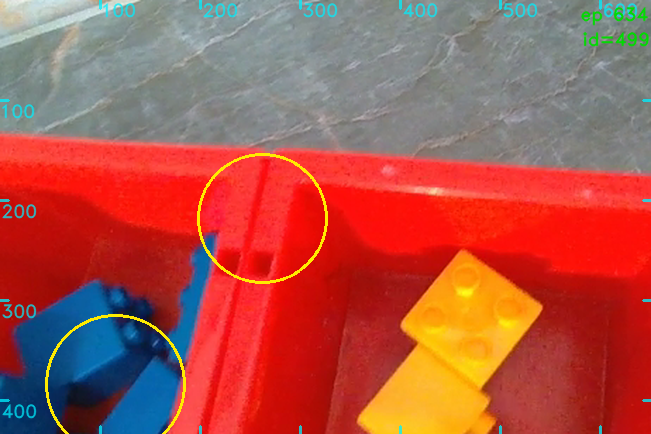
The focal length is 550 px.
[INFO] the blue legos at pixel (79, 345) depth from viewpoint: 20 cm
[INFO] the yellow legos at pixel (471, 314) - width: 3 cm
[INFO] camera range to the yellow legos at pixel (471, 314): 17 cm
